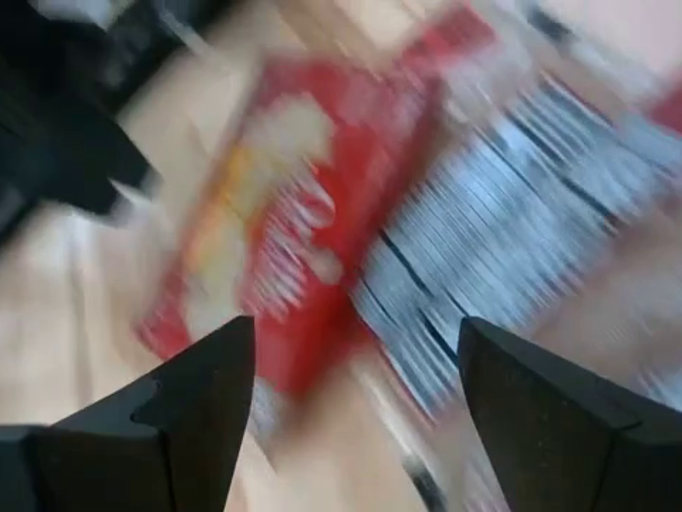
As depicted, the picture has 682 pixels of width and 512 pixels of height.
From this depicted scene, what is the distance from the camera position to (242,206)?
22.6 cm

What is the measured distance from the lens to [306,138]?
0.707 feet

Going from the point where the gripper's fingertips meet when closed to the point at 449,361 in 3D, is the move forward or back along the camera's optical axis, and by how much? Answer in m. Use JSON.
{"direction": "forward", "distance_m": 0.055}

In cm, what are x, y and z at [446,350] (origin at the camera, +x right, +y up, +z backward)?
(3.8, -3.4, -16.6)

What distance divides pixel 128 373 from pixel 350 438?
0.502ft

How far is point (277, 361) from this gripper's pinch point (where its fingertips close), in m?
0.087

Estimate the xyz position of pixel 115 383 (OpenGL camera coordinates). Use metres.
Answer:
(-0.135, -0.076, -0.267)

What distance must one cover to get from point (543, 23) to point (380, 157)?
0.289ft

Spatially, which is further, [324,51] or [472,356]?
[324,51]

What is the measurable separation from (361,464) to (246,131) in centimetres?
17.1

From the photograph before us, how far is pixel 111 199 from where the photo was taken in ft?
0.608

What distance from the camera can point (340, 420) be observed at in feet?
0.611

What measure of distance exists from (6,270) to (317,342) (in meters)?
0.361

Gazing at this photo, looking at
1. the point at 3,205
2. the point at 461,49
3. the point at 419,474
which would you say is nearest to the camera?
the point at 419,474

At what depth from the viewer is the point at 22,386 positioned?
1.052 ft

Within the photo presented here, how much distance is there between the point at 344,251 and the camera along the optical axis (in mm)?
185

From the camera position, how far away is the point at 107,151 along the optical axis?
21.0cm

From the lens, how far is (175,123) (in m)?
0.323

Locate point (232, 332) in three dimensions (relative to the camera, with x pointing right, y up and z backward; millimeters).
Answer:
(-23, -16, -94)

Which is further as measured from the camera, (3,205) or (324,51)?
(3,205)

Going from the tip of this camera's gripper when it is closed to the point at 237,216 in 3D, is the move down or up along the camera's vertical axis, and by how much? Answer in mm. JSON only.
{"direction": "up", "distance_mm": 38}

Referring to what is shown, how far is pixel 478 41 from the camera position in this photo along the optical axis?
8.12 inches

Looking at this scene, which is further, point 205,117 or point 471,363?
point 205,117

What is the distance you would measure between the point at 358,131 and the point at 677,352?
5.32 inches

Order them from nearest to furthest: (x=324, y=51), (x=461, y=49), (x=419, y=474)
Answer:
(x=419, y=474)
(x=461, y=49)
(x=324, y=51)

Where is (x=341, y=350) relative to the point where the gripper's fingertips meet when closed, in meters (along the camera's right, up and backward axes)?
(-0.004, -0.021, -0.086)

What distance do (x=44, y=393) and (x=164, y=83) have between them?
244 mm
